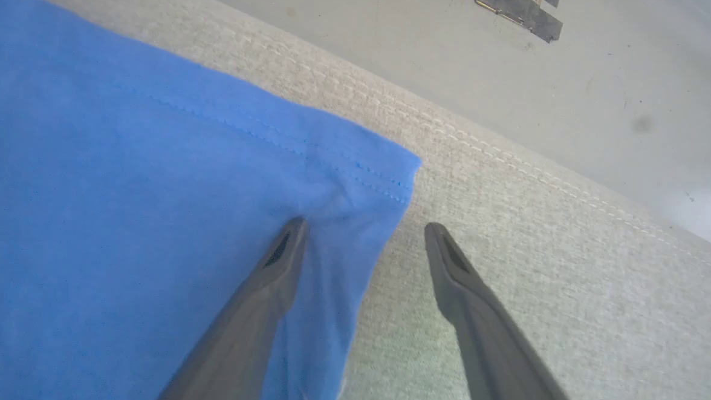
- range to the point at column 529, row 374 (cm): 6
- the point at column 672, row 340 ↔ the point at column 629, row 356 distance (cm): 3
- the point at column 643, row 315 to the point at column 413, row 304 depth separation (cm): 3
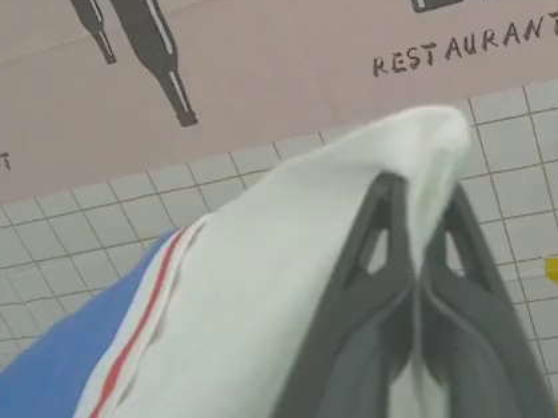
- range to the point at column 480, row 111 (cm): 57
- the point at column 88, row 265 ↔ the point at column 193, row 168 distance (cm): 20
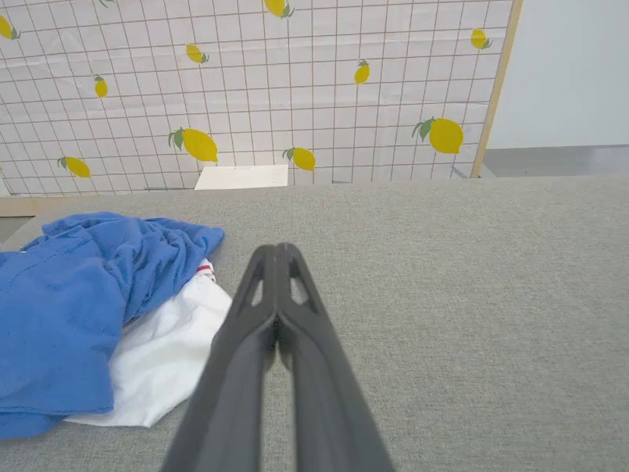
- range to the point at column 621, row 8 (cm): 96
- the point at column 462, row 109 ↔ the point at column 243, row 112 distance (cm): 50
